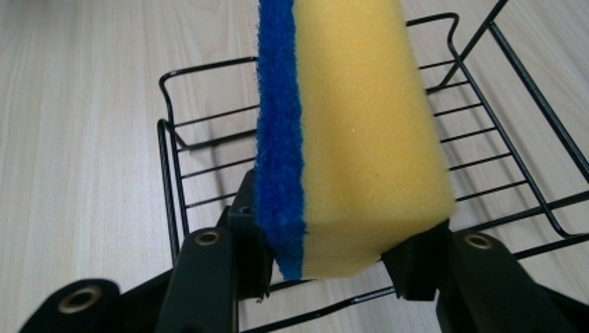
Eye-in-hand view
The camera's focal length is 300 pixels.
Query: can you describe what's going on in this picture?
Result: a black gripper is holding a yellow sponge with a blue scrubby side. behind it there's a black wire rack sitting on a pale wood-grain surface.
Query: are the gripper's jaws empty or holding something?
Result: holding something
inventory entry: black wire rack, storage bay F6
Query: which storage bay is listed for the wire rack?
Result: bay F6
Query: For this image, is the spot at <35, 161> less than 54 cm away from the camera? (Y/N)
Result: Y
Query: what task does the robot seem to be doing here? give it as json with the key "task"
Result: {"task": "moving a sponge into or out of a wire rack"}
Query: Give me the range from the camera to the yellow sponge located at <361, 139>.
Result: roughly 5.9 cm
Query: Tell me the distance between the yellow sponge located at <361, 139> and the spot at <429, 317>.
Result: roughly 16.4 cm
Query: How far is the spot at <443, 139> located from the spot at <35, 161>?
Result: roughly 29.8 cm
